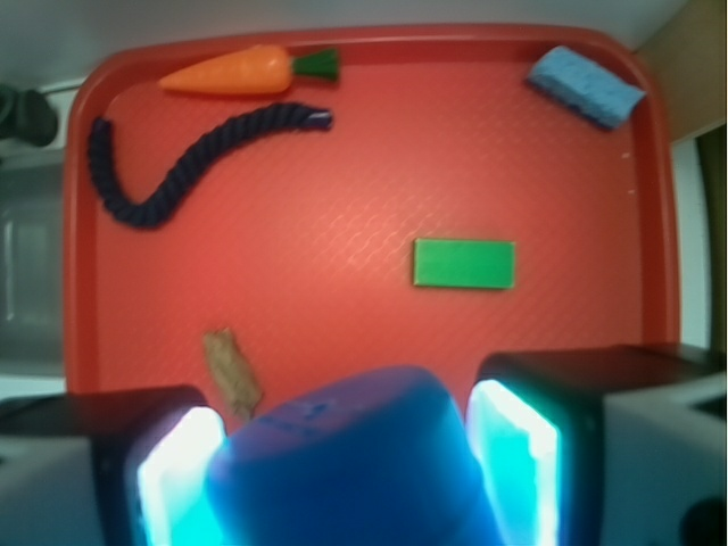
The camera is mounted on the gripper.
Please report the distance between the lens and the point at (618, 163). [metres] 0.241 metres
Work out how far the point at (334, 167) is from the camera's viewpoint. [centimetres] 25.4 centimetres
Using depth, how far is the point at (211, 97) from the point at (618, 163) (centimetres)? 28.6 centimetres
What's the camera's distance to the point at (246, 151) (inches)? 10.2 inches
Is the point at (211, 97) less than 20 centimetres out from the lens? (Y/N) N
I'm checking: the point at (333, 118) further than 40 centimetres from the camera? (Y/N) N
